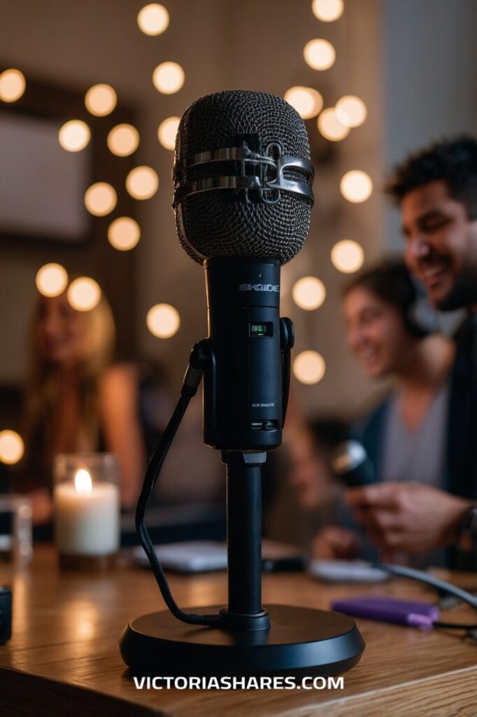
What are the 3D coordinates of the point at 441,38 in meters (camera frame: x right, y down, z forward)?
(0.43, -0.68, 1.84)

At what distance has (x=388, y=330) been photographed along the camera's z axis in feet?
5.48

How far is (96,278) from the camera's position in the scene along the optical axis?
1564 mm

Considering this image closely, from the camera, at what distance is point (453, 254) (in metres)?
1.44

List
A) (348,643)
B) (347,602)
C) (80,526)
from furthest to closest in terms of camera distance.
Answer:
1. (80,526)
2. (347,602)
3. (348,643)

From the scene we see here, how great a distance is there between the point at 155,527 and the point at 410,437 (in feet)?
1.71

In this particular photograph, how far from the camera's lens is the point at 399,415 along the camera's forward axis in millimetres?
1701

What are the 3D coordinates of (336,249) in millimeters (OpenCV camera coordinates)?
(204, -228, 1801)

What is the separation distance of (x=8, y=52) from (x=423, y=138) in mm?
848

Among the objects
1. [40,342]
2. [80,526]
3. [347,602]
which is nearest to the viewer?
[347,602]

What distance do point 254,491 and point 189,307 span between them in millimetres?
1116

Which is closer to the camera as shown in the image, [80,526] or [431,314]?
[80,526]

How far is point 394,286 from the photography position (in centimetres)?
168

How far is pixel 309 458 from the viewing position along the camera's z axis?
1813 millimetres

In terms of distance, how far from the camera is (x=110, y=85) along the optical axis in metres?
1.62

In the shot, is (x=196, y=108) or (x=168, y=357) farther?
(x=168, y=357)

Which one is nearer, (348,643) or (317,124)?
(348,643)

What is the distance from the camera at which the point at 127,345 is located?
160 cm

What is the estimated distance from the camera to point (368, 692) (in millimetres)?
555

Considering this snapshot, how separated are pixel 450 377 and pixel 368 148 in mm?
503

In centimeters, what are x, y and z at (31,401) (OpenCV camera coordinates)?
(-36, 7, 149)

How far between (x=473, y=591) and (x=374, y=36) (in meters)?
1.19

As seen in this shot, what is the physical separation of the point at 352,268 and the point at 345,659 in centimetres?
126
